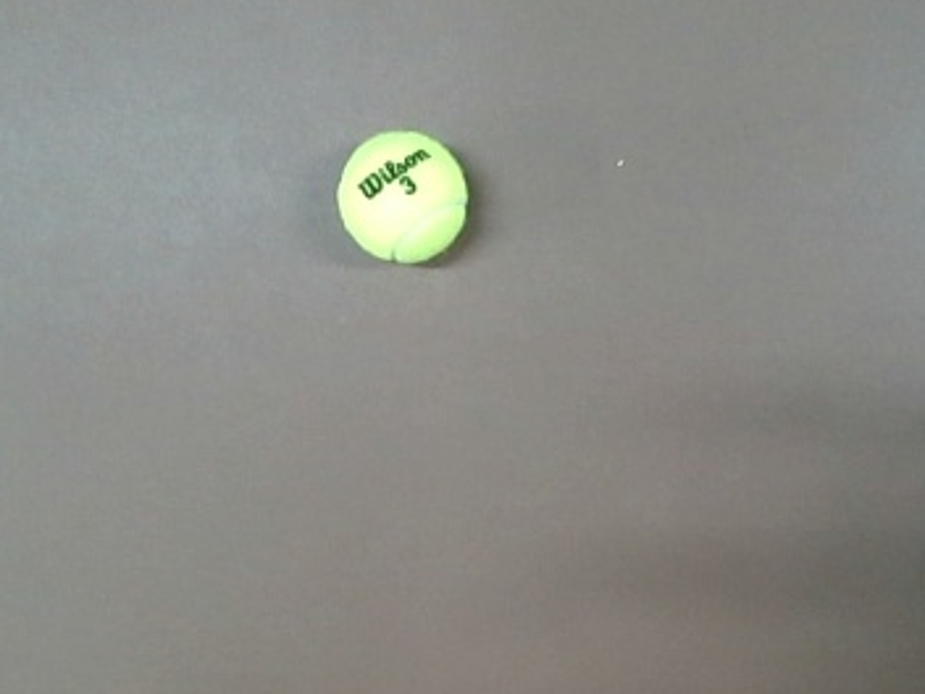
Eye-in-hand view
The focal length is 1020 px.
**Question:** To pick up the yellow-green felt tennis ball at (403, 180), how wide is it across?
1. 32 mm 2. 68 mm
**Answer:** 2

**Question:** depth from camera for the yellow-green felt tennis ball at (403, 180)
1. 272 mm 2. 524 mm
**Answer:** 2

